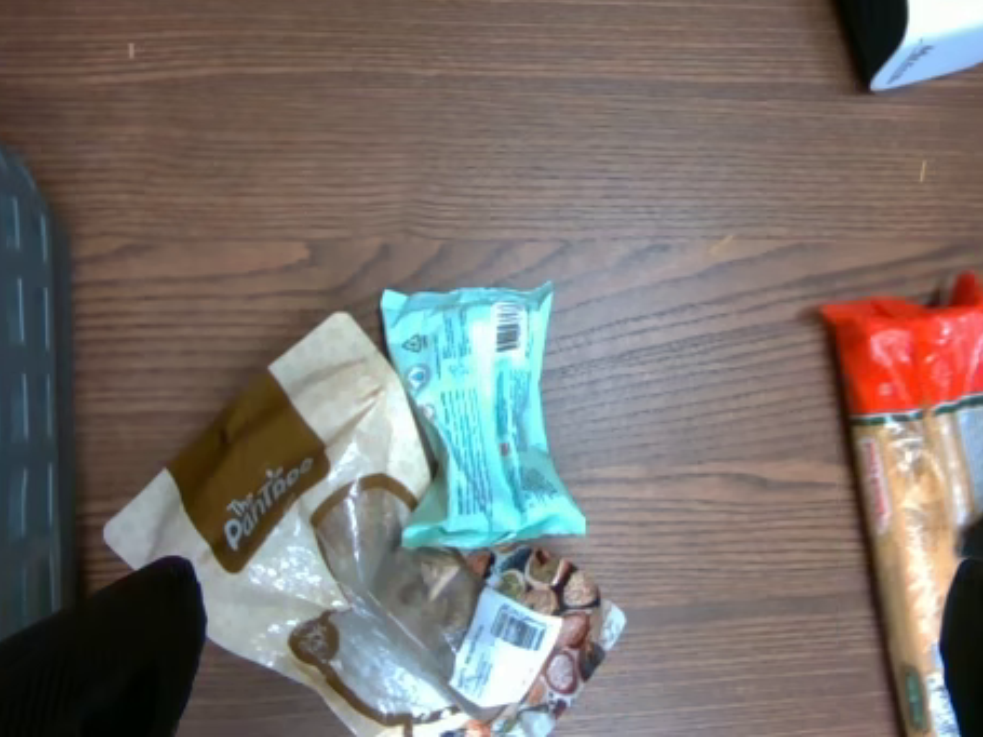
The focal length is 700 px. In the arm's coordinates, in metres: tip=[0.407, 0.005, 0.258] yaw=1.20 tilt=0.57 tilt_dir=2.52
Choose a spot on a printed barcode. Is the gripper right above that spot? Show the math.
Printed barcode: at (519, 632)
Spot straight below the gripper: (480, 471)
Gap right in the picture ~ 0.018 m
Gap up in the picture ~ -0.069 m
Picture right, in the arm's axes = (cos(yaw), sin(yaw)) = (cos(1.20), sin(1.20)) = (0.362, 0.932)
Picture up, in the arm's axes = (-sin(yaw), cos(yaw)) = (-0.932, 0.362)
Move = gap right * picture right + gap up * picture up = 0.018 * (0.362, 0.932) + (-0.069) * (-0.932, 0.362) = (0.071, -0.008) m
Target = tip + move = (0.407, 0.005) + (0.071, -0.008) = (0.478, -0.003) m
Length of the move = sqrt(0.071**2 + (-0.008)**2) = 0.071 m
Lined up (within 0.02 m)? 0.071 >= 0.02, so no
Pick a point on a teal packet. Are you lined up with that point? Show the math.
Teal packet: at (465, 336)
Spot straight below the gripper: (480, 471)
Gap right in the picture ~ -0.008 m
Gap up in the picture ~ 0.064 m
Picture right, in the arm's axes = (cos(yaw), sin(yaw)) = (cos(1.20), sin(1.20)) = (0.362, 0.932)
Picture up, in the arm's axes = (-sin(yaw), cos(yaw)) = (-0.932, 0.362)
Move = gap right * picture right + gap up * picture up = -0.008 * (0.362, 0.932) + 0.064 * (-0.932, 0.362) = (-0.063, 0.016) m
Target = tip + move = (0.407, 0.005) + (-0.063, 0.016) = (0.344, 0.021) m
Length of the move = sqrt((-0.063)**2 + 0.016**2) = 0.065 m
Lined up (within 0.02 m)? 0.065 >= 0.02, so no
